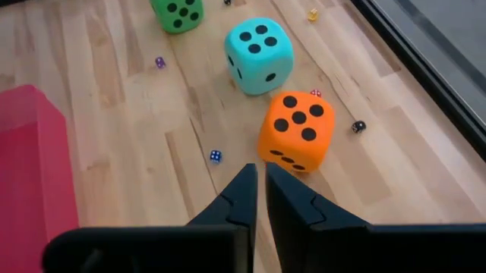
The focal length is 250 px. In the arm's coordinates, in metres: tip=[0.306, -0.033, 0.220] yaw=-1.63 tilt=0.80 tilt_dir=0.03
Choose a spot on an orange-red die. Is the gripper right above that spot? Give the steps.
Orange-red die: pixel (297, 130)
Going straight down, the gripper lands at: (267, 224)
Offset right in the picture ~ 0.039 m
Offset up in the picture ~ 0.093 m
Picture right, in the arm's axes = (cos(yaw), sin(yaw)) = (cos(-1.63), sin(-1.63)) = (-0.059, -0.998)
Picture up, in the arm's axes = (-sin(yaw), cos(yaw)) = (0.998, -0.059)
Move = offset right * picture right + offset up * picture up = 0.039 * (-0.059, -0.998) + 0.093 * (0.998, -0.059) = (0.091, -0.044) m
Target = tip + move = (0.306, -0.033) + (0.091, -0.044) = (0.397, -0.077) m
Length of the move = sqrt(0.091**2 + (-0.044)**2) = 0.101 m
Lined up (within 0.02 m)? 0.101 >= 0.02, so no
